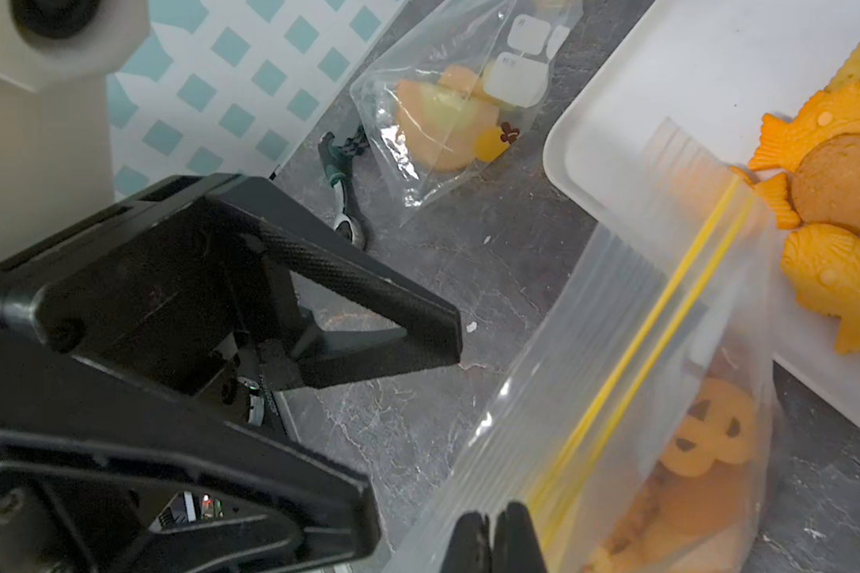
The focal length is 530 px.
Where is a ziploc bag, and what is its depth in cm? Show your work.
Location: (447, 96)
Opposite edges: (434, 9), (532, 121)
Apparent size = sqrt((532 - 434)**2 + (121 - 9)**2) = 149 px
Real size ~ 9.5 cm
Distance from the camera = focal length * real size / apparent size = 530 * 9.5 / 149 = 33.8 cm
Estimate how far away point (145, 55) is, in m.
0.538
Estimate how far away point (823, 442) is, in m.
0.226
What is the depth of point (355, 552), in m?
0.110
